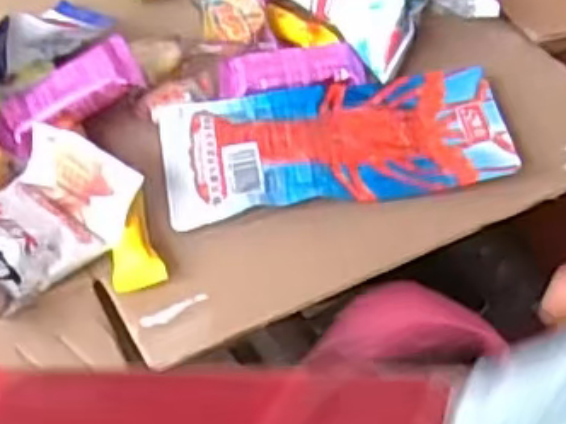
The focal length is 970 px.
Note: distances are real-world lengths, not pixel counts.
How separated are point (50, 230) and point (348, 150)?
6.74 inches

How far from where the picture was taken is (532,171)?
55.4cm

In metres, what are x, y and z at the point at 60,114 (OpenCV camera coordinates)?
(-0.130, -0.057, 0.578)

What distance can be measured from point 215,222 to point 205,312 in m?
0.06

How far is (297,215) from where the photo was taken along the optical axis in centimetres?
53.8

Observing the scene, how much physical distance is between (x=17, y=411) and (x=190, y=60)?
0.41 m

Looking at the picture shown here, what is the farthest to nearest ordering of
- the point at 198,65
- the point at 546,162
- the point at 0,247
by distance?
the point at 198,65 → the point at 546,162 → the point at 0,247

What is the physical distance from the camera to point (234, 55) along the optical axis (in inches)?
24.77

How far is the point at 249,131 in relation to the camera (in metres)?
0.57

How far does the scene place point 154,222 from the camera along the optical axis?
1.780 feet

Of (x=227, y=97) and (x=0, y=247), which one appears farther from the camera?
(x=227, y=97)

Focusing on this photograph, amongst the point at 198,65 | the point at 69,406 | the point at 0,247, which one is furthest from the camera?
the point at 198,65

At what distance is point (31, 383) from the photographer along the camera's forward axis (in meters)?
0.24

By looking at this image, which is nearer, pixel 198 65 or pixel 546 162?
pixel 546 162

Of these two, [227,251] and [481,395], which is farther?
[227,251]

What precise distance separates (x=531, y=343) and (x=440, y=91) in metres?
0.36

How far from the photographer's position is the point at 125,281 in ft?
1.68

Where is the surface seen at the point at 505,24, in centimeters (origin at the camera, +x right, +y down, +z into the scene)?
(14.8, -12.5, 63.6)

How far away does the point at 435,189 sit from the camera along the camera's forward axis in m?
0.54

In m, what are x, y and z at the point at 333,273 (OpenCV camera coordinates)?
(0.027, 0.033, 0.513)

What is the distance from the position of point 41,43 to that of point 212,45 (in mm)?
106

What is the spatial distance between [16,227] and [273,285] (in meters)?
0.14

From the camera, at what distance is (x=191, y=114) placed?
593mm
